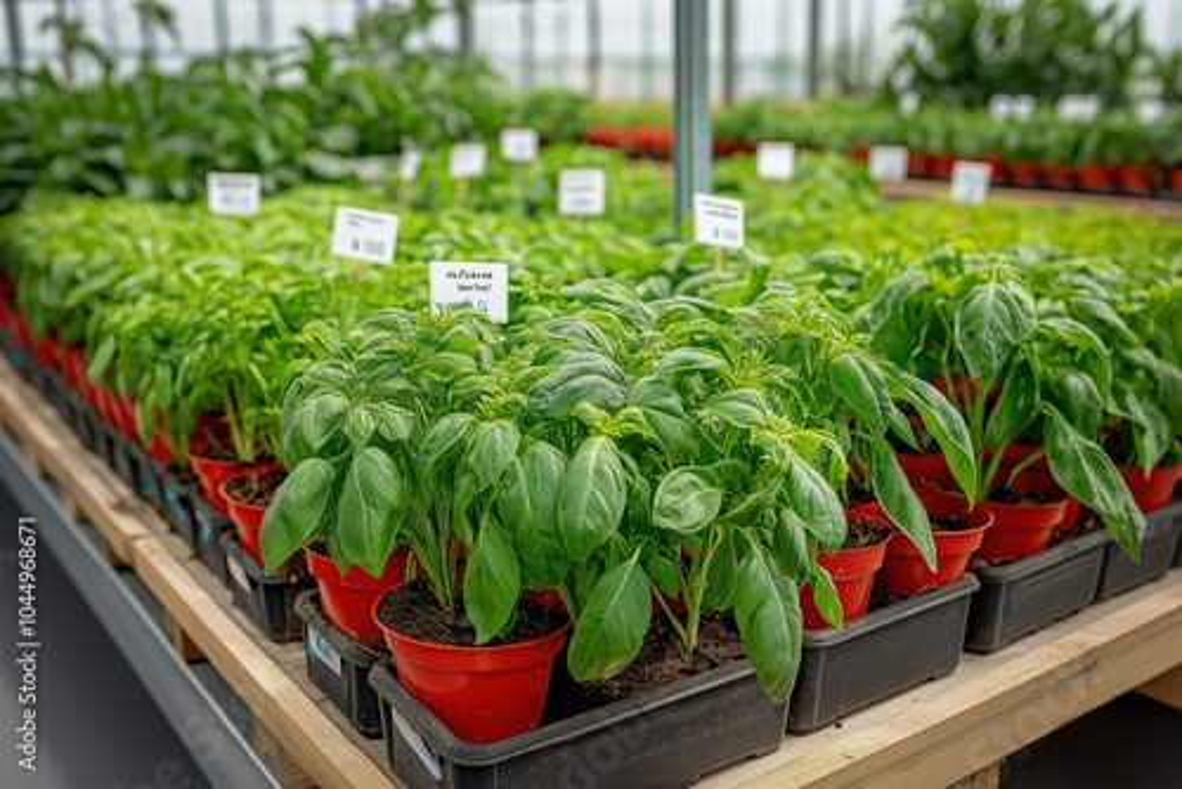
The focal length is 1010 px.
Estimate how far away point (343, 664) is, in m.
1.397
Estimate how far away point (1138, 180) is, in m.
5.062
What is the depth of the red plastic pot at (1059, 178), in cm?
541.8
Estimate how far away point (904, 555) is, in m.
1.490
